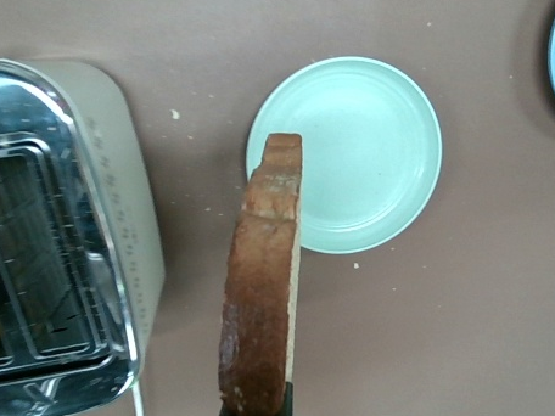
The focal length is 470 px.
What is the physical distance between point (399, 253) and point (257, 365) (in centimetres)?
44.3

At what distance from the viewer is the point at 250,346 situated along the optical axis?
0.391 ft

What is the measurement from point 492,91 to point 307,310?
313 mm

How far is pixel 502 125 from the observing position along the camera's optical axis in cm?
50.7

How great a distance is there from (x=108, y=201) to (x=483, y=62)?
39.4 centimetres

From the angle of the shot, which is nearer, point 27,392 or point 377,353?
point 27,392

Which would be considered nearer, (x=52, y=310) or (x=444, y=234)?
(x=52, y=310)

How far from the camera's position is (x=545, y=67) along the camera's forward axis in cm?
49.5

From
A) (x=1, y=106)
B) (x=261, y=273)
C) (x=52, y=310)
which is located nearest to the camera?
(x=261, y=273)

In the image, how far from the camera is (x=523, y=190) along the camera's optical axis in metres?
0.533

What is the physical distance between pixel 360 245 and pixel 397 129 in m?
0.127

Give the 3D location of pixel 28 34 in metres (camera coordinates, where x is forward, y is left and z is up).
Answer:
(0.431, 0.222, 0.154)

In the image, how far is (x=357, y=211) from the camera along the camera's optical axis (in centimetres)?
50.7

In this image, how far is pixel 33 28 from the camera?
0.430 meters

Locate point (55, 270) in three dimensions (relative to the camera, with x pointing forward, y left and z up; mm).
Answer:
(321, 151, -43)

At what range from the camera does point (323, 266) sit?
1.740 feet

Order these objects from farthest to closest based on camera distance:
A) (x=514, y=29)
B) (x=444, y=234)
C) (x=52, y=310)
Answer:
1. (x=444, y=234)
2. (x=514, y=29)
3. (x=52, y=310)

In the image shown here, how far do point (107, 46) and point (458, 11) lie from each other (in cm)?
33.9

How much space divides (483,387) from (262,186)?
1.944 ft

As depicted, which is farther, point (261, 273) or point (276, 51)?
point (276, 51)

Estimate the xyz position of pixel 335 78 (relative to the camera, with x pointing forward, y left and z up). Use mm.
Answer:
(460, -56, 125)

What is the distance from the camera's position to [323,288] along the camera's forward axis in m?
0.539

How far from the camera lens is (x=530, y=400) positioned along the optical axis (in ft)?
2.052
